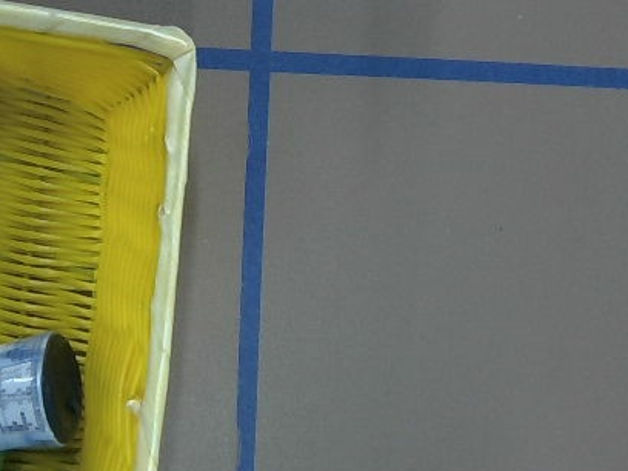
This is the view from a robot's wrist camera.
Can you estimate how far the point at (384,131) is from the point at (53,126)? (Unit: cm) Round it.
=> About 16 centimeters.
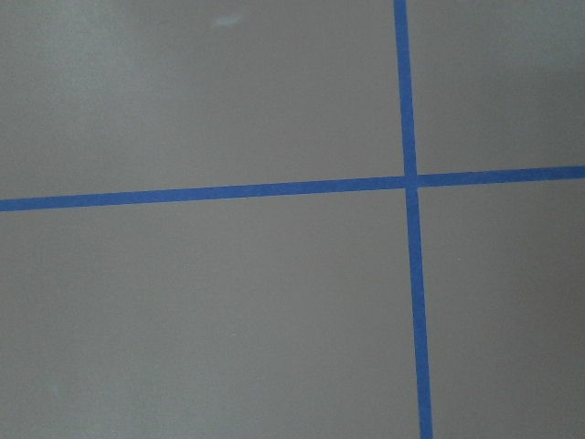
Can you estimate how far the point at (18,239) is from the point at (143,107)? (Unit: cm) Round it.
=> About 16 centimeters.
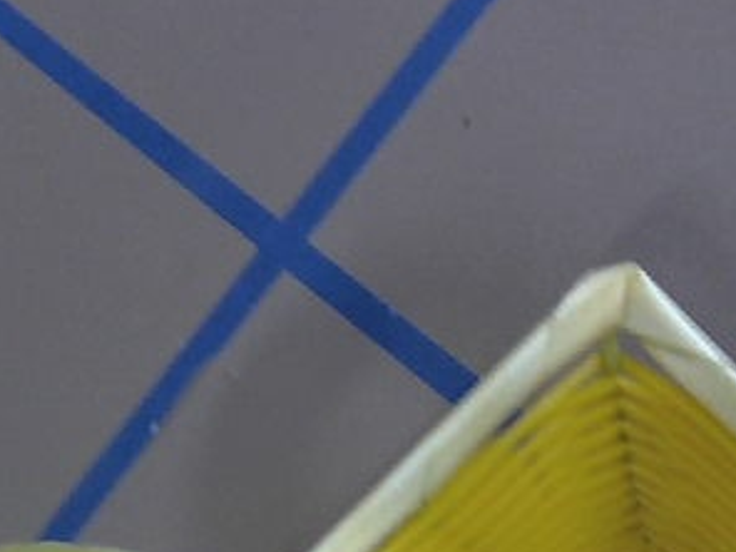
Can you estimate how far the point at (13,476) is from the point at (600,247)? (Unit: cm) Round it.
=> About 20 centimeters.
